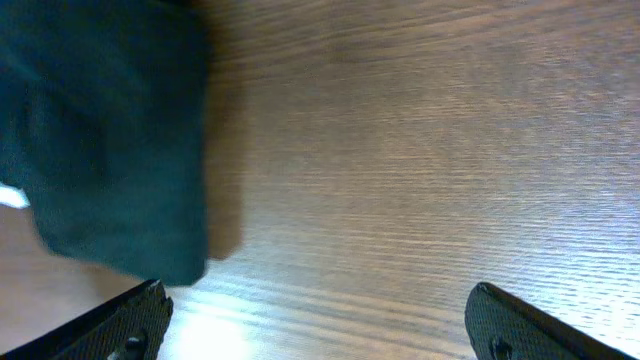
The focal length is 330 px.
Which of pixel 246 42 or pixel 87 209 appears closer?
pixel 246 42

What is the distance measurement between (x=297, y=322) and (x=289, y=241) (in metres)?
0.057

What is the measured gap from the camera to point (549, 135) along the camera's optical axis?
150mm

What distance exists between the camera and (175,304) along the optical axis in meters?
0.258

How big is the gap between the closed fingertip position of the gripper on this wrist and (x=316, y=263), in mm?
112

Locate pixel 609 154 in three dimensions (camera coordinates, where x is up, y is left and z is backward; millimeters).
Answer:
(11, -130, -143)

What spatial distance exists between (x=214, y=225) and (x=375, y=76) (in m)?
0.148

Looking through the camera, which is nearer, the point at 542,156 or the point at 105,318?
the point at 105,318

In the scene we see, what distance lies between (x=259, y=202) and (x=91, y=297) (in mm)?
213

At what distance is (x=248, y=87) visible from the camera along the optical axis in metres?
0.204

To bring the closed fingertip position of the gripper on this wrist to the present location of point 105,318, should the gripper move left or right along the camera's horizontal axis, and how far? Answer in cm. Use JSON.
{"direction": "left", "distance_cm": 4.5}

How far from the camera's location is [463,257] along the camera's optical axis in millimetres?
172

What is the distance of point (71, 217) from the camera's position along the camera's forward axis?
0.782 ft

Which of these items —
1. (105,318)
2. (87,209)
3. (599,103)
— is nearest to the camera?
(105,318)

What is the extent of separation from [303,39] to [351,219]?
0.355ft

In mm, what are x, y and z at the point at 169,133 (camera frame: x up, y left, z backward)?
(29, 95, -209)

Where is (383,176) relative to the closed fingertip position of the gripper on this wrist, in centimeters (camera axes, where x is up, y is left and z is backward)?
(3.6, -3.7, -8.7)

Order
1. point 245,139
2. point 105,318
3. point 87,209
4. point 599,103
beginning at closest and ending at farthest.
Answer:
point 105,318
point 599,103
point 245,139
point 87,209

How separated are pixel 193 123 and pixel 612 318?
25.1 cm

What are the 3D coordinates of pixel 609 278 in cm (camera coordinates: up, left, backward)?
(-4.6, -13.6, -15.0)

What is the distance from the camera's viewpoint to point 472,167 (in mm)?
164

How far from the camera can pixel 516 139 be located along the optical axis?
0.508 ft

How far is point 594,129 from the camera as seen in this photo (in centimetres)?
14.3

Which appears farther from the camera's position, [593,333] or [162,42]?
[162,42]

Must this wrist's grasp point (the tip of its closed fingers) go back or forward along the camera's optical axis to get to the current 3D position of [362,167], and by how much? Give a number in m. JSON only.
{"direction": "forward", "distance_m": 0.090}

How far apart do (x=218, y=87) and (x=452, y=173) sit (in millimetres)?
153

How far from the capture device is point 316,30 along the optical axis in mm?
183
